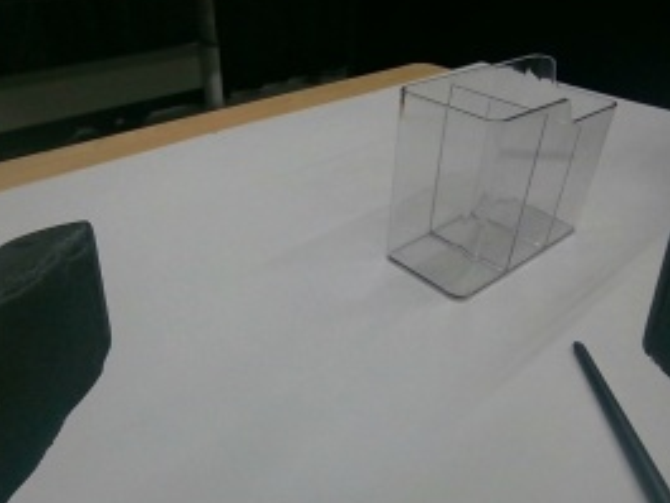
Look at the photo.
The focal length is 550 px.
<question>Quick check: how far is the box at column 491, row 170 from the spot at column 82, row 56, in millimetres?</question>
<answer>2148 millimetres</answer>
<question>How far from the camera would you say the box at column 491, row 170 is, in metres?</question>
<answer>0.257 metres</answer>
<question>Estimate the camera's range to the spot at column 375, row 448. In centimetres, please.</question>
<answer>21.5 centimetres</answer>
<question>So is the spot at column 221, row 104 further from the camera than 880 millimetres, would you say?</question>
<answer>yes</answer>
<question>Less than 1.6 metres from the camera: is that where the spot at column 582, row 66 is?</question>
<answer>yes</answer>
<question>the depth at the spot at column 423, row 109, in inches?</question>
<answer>10.6 inches</answer>
